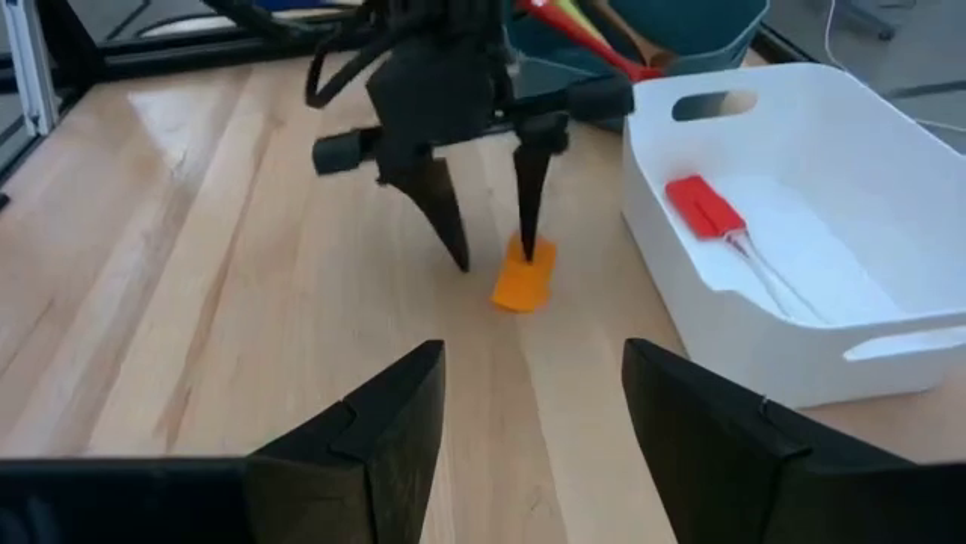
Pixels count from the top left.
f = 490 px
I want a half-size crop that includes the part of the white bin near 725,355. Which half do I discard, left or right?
Left.
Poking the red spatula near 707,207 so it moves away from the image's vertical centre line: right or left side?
Left.
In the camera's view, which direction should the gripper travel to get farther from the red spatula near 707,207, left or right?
Left.
